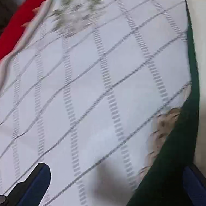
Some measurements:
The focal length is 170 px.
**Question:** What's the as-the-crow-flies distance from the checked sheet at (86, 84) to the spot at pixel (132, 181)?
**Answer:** about 13.0 centimetres

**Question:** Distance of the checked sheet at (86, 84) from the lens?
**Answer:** about 21.6 centimetres

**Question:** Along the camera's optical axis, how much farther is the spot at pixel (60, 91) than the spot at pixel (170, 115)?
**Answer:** about 7.5 centimetres

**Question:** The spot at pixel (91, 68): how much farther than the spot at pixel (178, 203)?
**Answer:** about 11.6 centimetres

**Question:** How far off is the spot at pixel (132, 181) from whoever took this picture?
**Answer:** about 14.8 centimetres

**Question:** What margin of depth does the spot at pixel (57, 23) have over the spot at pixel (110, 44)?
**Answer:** about 8.1 centimetres

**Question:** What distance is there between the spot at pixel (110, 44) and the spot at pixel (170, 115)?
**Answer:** about 13.2 centimetres

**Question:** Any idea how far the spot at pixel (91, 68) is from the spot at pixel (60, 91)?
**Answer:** about 5.5 centimetres

